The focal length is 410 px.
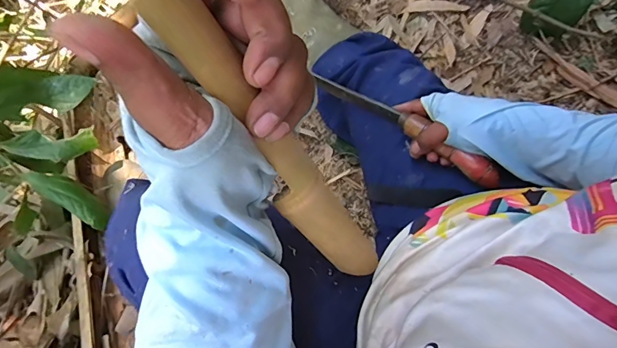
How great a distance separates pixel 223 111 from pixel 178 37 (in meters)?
0.034

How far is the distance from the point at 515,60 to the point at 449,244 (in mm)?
597

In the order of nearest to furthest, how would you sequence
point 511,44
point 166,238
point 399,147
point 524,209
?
1. point 166,238
2. point 524,209
3. point 399,147
4. point 511,44

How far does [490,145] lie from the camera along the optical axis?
46.9 centimetres

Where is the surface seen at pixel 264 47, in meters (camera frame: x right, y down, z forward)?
(-0.019, -0.055, 0.177)

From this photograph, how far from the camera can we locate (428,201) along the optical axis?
1.715 feet

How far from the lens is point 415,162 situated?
1.792ft

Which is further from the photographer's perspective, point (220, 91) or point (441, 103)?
point (441, 103)

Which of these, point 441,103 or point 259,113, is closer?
point 259,113

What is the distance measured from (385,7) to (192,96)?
82.4 centimetres

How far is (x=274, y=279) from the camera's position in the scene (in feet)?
0.851

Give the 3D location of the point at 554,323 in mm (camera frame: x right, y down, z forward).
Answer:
(127, 77, 211)

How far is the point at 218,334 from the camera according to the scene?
0.232m

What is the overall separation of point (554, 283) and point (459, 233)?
0.344ft

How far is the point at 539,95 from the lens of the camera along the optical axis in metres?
0.737

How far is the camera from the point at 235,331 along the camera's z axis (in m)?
0.239

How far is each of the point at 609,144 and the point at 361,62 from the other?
0.365m

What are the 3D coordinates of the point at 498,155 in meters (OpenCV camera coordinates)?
(0.220, -0.022, 0.473)

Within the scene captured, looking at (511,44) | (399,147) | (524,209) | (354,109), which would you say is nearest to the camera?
(524,209)

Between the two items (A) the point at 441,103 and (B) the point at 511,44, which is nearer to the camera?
(A) the point at 441,103

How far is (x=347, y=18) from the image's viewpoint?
90.8 centimetres

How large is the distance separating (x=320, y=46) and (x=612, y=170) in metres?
0.477

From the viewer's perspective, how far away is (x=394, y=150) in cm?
57.9
